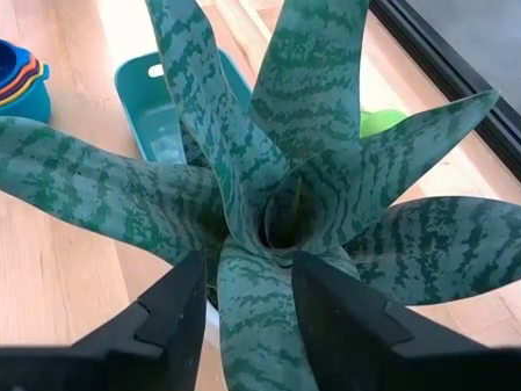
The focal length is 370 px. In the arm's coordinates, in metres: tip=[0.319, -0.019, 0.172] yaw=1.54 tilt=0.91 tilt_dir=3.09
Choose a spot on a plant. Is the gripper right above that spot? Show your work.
Plant: pixel (279, 209)
Where the gripper would land: (251, 290)
Error right in the image ≈ 0.016 m
Error up in the image ≈ 0.044 m
Image right, in the arm's axes = (cos(yaw), sin(yaw)) = (cos(1.54), sin(1.54)) = (0.031, 1.000)
Image up, in the arm's axes = (-sin(yaw), cos(yaw)) = (-1.000, 0.031)
Move = error right × image right + error up × image up = 0.016 × (0.031, 1.000) + 0.044 × (-1.000, 0.031) = (-0.044, 0.017) m
New position = tip + move = (0.319, -0.019) + (-0.044, 0.017) = (0.275, -0.002) m
Distance to move = √((-0.044)² + 0.017²) = 0.047 m
Lined up (within 0.02 m)? 0.047 ≥ 0.02, so no
